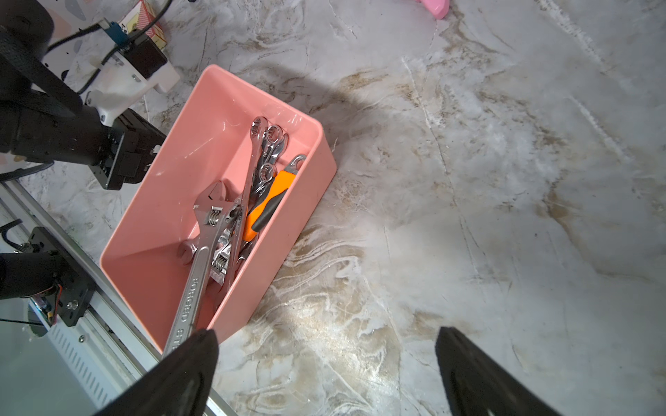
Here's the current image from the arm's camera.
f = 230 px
**Question:** How far does the salmon-pink storage box seen at (204, 152) sit to either side of the jaws in centimetres? Count right as positive.
**Answer:** -15.0

**Question:** Along the gripper's forward direction, how far do the fingertips have left to the salmon-pink storage box seen at (204, 152) in centimetres?
**Answer:** 21.3

**Question:** For the gripper to line up with the salmon-pink storage box seen at (204, 152), what vertical move in the gripper frame is needed in centimetres? Positive means up.
**Answer:** 1.8

